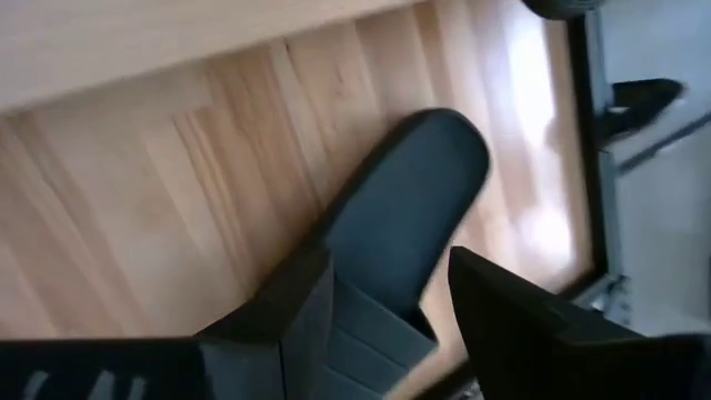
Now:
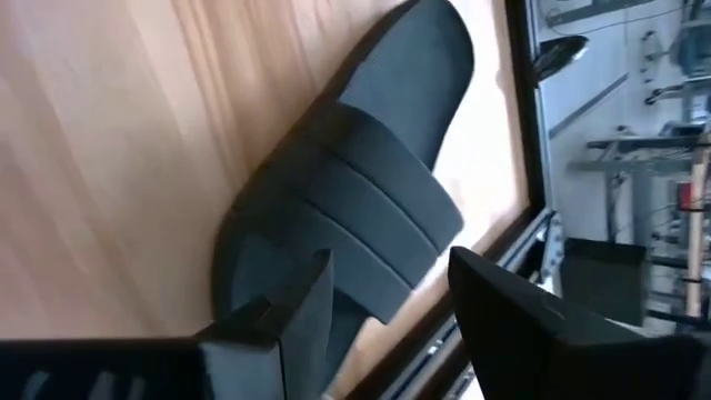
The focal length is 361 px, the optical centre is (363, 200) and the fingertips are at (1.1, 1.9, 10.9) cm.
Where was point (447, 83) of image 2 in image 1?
[459, 185]
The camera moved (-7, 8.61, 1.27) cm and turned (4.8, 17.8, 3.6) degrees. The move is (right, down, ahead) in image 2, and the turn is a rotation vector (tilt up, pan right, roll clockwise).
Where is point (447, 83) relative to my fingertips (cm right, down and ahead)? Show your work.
Same point in image 1: (459, 185)
Lens distortion: small
With the camera's turn undone = (459, 185) rotated by (-4.8, -17.8, -3.6) degrees = (345, 213)
Disparity in y = 213 - 83 = 130 px
Pixels from centre = 213 - 200 = 13 px
Depth = (focal length · move down - pixels from centre · move ahead) / disparity = (361 · 8.61 - 13 · 1.27) / 130 = (3108.21 - 16.51) / 130 = 3091.7 / 130 = 23.8 cm
Right of the camera = (x - centre x) · depth / focal length = (447 - 363) · 23.8 / 361 = 5.5 cm
Down from the camera = (y - centre y) · depth / focal length = (83 - 200) · 23.8 / 361 = -7.7 cm
From the fingertips = (right, down, depth) - fingertips = (5.5, -7.7, 23.8) - (1.1, 1.9, 10.9) = (4.4, -9.6, 12.9) cm
Would closing now pinch that exact spot? no
